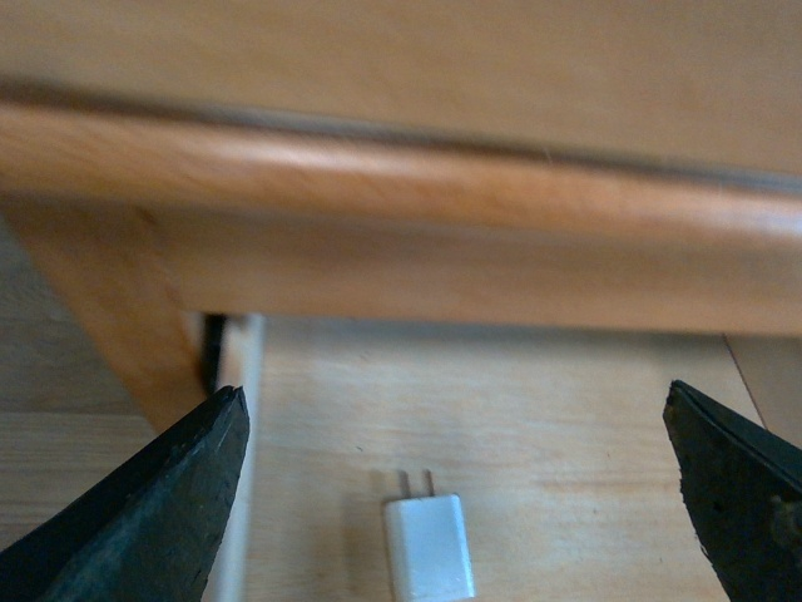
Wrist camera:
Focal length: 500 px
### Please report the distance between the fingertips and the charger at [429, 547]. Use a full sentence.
The gap from the gripper tips to the charger at [429, 547] is around 180 mm.

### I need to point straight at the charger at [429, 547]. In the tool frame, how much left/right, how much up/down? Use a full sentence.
Aligning the claw with the charger at [429, 547] in gripper coordinates takes 4 mm right and 163 mm down.

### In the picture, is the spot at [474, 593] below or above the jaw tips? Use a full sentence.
The spot at [474, 593] appears below the jaw tips in the picture.

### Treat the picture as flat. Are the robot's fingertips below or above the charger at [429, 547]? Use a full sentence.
In the picture, the robot's fingertips are above the charger at [429, 547].

